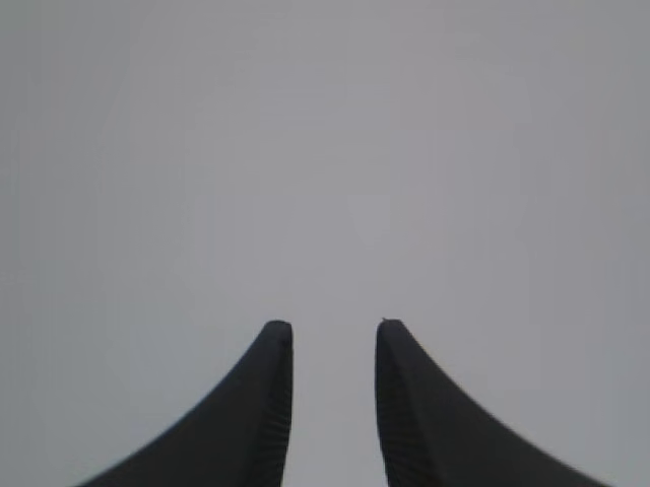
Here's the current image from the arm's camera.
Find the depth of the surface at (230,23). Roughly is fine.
0.45 meters.
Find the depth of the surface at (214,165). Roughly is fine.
0.45 meters.
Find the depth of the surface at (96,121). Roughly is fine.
0.45 meters.
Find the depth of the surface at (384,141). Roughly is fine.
0.45 meters.
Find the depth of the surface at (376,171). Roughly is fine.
0.45 meters.
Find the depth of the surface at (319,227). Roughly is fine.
0.44 meters.
